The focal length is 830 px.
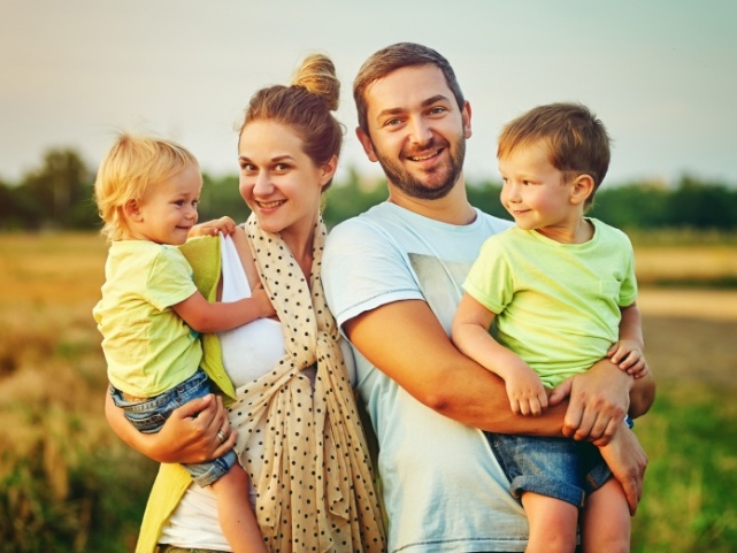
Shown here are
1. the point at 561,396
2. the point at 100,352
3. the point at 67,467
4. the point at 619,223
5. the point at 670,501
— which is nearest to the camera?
the point at 561,396

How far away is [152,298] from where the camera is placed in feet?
7.80

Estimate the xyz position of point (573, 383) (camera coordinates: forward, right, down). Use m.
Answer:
(2.38, 0.59, 0.31)

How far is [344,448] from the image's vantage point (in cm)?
262

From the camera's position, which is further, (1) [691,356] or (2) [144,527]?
(1) [691,356]

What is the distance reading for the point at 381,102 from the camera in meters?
2.84

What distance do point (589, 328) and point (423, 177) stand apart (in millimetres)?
770

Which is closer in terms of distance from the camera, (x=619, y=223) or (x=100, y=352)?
(x=100, y=352)

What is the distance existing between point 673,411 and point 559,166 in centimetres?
1118

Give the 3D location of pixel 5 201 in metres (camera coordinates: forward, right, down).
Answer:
(11.73, -5.14, -1.06)

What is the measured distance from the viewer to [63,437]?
6.88 metres

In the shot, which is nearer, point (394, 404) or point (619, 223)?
point (394, 404)

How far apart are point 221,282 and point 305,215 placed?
0.37 metres

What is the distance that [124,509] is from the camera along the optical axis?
6617 mm

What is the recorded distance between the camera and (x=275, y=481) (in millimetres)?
2498

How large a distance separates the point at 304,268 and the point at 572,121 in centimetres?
100

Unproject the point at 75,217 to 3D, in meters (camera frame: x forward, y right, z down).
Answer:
(11.30, -3.99, -0.80)

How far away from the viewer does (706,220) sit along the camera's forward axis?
15617 millimetres

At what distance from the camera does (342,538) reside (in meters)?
2.64

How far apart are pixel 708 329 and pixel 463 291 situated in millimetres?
15846

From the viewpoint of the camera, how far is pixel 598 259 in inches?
97.3

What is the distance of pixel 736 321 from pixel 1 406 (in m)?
14.5

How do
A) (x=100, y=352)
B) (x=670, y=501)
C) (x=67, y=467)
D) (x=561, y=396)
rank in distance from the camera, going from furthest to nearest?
(x=100, y=352)
(x=670, y=501)
(x=67, y=467)
(x=561, y=396)
